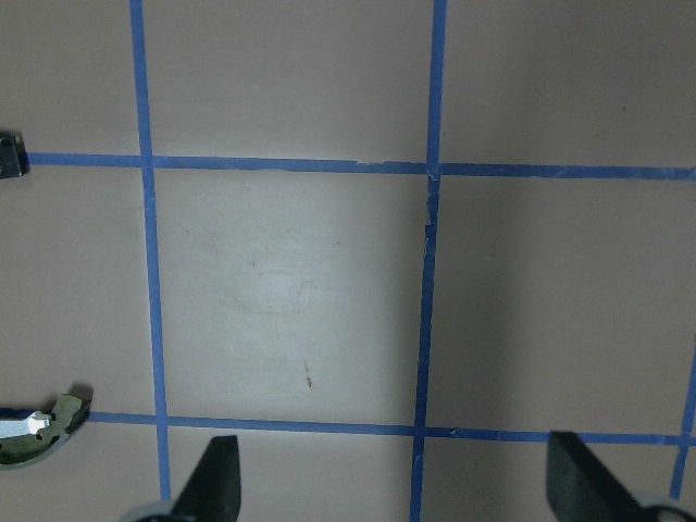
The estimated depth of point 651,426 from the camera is 457 millimeters.
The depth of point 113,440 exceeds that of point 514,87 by 79 millimeters.
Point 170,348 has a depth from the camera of 460 millimeters.
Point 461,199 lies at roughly 422 millimeters from the camera.
